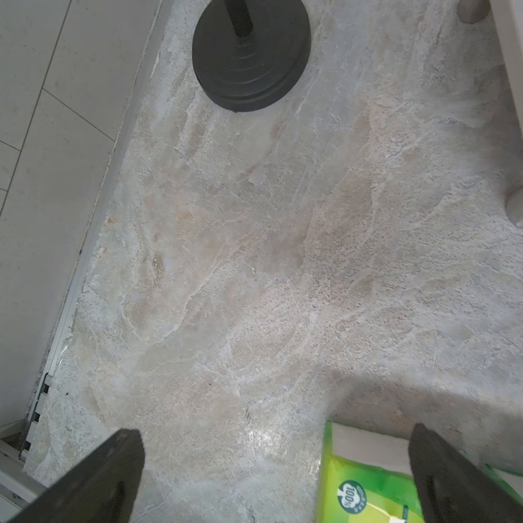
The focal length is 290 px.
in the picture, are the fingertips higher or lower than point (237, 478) higher
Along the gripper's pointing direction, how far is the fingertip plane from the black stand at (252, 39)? 9.9 inches
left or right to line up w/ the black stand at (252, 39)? left
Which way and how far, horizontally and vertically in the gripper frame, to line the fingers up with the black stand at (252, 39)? 0.9 inches left, 5.6 inches up
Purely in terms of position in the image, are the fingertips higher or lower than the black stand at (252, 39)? lower
